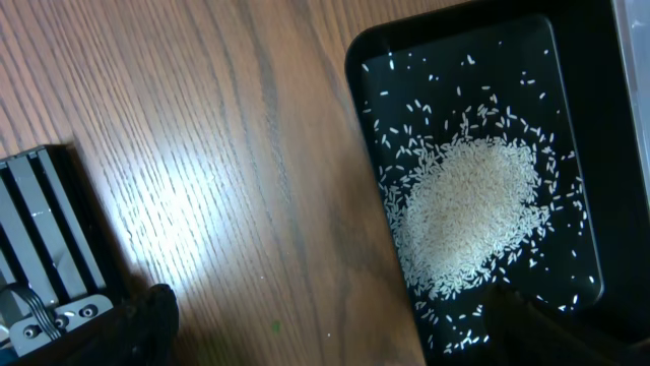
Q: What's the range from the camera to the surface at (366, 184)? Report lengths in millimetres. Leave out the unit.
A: 253
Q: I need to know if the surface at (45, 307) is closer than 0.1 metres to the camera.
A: no
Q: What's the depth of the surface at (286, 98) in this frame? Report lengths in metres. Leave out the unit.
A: 0.242
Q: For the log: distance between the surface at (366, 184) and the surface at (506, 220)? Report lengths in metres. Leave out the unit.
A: 0.118
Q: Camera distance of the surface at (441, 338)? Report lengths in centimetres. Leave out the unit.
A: 26.8
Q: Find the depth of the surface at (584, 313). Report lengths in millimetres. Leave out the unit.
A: 276
